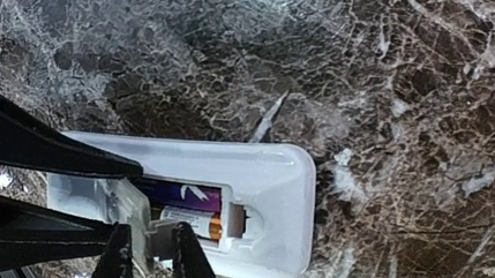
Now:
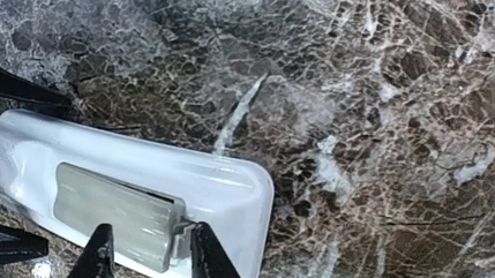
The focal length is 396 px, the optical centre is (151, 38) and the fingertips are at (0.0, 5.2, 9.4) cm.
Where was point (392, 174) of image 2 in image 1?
[404, 185]
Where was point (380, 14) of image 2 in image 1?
[392, 34]
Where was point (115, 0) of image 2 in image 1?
[150, 23]
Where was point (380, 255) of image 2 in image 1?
[392, 262]
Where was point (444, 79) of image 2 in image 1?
[453, 94]
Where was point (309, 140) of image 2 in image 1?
[327, 152]
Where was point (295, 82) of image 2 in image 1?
[314, 99]
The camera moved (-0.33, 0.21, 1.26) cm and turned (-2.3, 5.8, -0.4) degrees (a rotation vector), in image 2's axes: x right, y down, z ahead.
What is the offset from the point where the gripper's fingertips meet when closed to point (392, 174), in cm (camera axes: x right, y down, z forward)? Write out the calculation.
In image 1: (404, 185)
Lens distortion: too large to triangulate
Depth by eye ~ 10.0 cm
Right of the camera ~ 7.3 cm
Down from the camera ~ 4.1 cm
From the fingertips = (right, down, depth) - fingertips = (7.3, 4.1, 10.0) - (0.0, 5.2, 9.4) = (7.3, -1.1, 0.6) cm
Is that point where the fingertips would close? no
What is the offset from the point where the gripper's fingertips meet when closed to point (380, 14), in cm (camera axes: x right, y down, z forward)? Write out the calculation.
In image 1: (392, 34)
Lens distortion: too large to triangulate
Depth by eye ~ 10.8 cm
Right of the camera ~ 7.1 cm
Down from the camera ~ -0.8 cm
From the fingertips = (right, down, depth) - fingertips = (7.1, -0.8, 10.8) - (0.0, 5.2, 9.4) = (7.1, -6.0, 1.4) cm
Is that point where the fingertips would close? no
